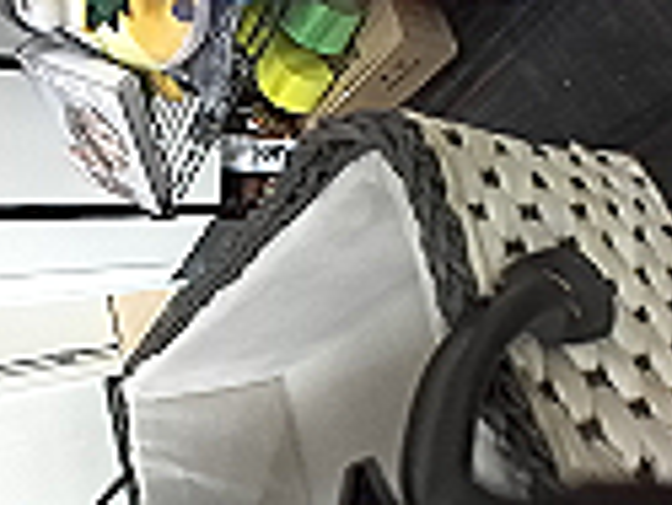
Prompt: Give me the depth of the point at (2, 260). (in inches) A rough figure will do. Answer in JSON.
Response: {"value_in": 61}

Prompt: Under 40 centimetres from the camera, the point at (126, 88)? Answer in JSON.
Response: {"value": false}

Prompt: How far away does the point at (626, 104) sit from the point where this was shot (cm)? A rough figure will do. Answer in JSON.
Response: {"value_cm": 81}

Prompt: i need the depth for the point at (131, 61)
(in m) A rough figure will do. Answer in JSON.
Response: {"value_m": 0.65}

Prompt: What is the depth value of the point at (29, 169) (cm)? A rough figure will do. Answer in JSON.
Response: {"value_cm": 115}

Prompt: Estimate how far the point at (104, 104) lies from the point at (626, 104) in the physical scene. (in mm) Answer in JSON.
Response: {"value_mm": 829}

